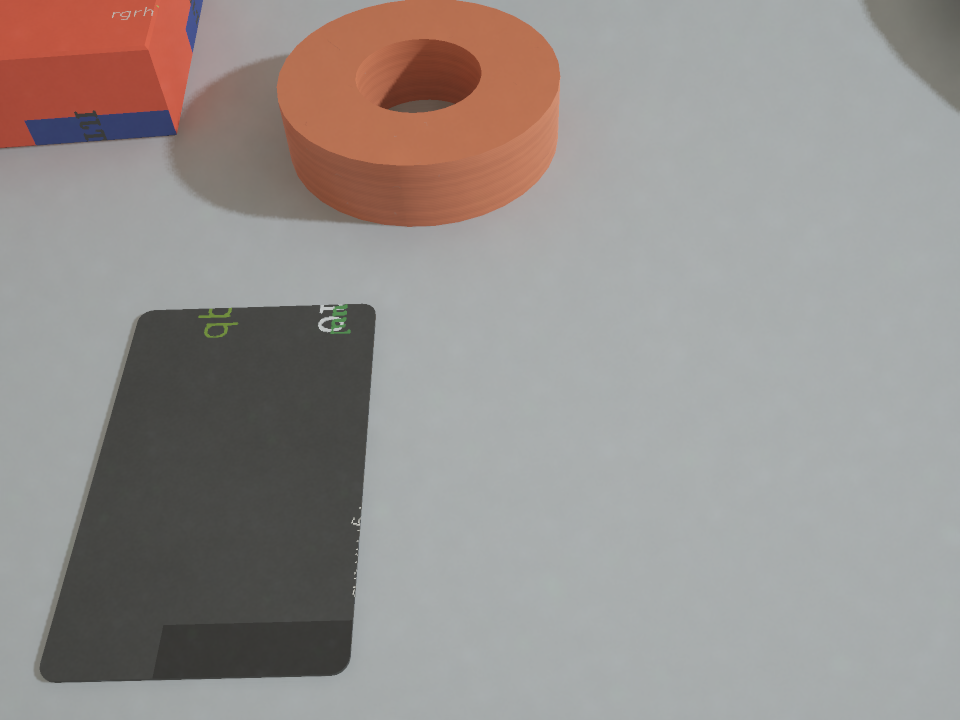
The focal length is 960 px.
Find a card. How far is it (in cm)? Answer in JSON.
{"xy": [223, 501], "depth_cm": 18.6}
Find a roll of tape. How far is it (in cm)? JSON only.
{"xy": [424, 149], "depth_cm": 22.4}
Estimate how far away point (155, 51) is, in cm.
24.6
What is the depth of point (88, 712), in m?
0.162
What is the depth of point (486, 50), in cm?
24.9
